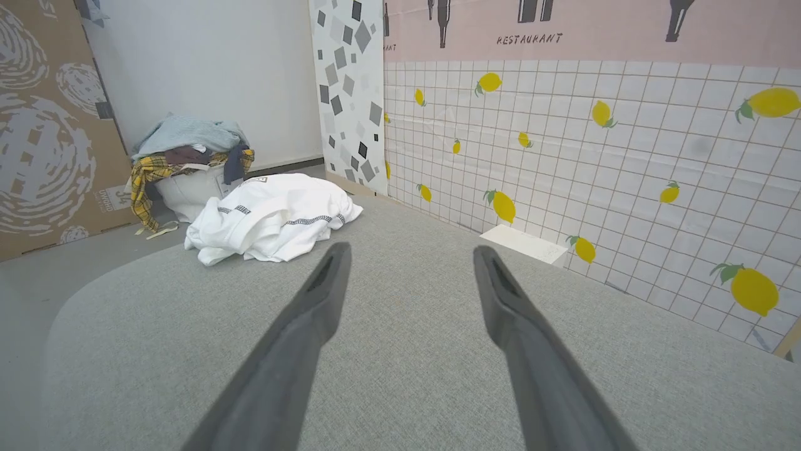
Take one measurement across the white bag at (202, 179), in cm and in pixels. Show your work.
True span ≈ 30.4 cm
Opposite edges: (167, 207), (222, 164)
Span in pixels = √((222 - 167)² + (207 - 164)²) = 70 px
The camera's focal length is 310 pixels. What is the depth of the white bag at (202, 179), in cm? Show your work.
Distance = focal length × true span / span in pixels = 310 × 30.4 / 70 = 134.6 cm
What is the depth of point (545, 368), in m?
0.064
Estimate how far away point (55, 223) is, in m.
1.177
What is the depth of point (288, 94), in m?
1.821
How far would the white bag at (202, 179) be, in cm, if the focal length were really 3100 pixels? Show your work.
Distance = focal length × true span / span in pixels = 3100 × 30.4 / 70 = 1346.3 cm
